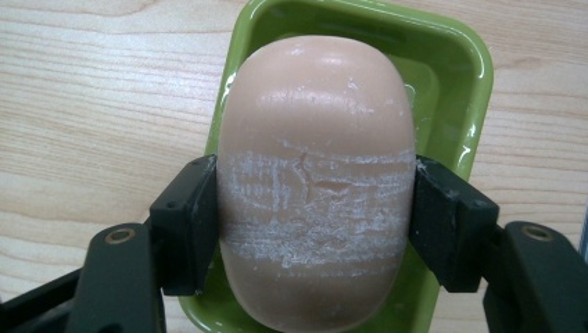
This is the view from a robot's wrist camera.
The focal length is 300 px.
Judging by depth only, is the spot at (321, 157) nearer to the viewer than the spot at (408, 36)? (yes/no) Yes
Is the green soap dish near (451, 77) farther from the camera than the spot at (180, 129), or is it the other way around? It would be the spot at (180, 129).
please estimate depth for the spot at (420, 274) Roughly 0.103 m from the viewpoint.
